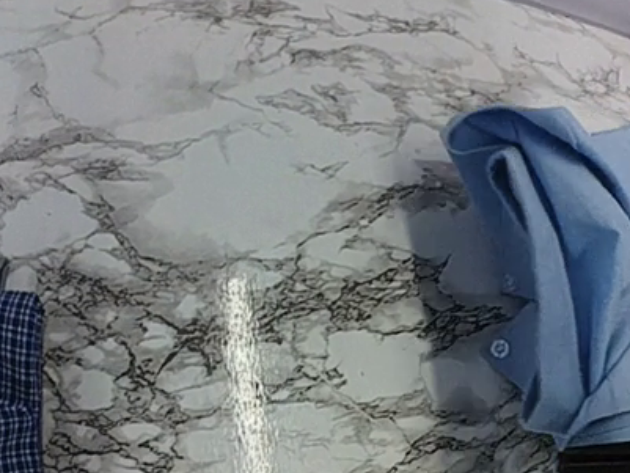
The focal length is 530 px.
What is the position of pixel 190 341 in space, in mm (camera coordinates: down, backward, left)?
(55, -273, 66)

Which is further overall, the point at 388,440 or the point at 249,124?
the point at 249,124

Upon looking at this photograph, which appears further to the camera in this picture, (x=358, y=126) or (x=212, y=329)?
(x=358, y=126)

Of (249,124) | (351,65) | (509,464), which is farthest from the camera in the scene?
(351,65)

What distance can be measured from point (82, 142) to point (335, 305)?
18.3 centimetres

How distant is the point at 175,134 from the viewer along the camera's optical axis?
0.32 metres

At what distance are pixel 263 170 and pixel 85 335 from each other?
14.3 cm

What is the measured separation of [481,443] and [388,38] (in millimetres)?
308

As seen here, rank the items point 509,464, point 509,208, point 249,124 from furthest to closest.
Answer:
point 249,124, point 509,464, point 509,208

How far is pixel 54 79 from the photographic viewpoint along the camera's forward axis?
31.4cm

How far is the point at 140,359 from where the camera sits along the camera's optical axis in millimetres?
262

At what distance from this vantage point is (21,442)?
0.20 m

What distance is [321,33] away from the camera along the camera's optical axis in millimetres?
386

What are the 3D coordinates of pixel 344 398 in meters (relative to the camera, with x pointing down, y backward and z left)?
(0.088, -0.281, -0.016)

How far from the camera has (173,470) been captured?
244 mm

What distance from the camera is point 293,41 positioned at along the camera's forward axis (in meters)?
0.38

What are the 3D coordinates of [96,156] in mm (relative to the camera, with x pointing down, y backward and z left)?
(-49, -300, 132)

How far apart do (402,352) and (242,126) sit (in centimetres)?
17.2

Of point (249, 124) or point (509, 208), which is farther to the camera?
point (249, 124)

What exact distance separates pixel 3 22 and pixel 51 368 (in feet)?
0.82

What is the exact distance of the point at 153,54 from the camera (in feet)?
1.12

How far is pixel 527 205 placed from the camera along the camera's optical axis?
250 millimetres

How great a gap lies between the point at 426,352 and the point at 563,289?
9.6 centimetres
